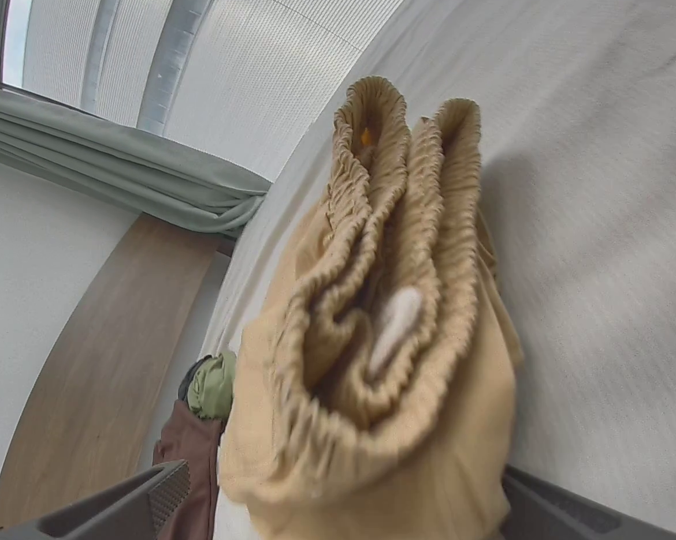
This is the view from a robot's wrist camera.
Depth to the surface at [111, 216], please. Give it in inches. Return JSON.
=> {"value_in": 45}
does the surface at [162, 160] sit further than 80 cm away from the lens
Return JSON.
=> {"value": true}
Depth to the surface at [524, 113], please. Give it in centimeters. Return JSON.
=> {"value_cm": 12}
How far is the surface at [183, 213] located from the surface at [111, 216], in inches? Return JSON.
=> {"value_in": 14}
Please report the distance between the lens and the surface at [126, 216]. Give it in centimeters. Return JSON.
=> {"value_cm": 118}
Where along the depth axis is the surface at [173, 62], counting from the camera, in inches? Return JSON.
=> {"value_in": 37}
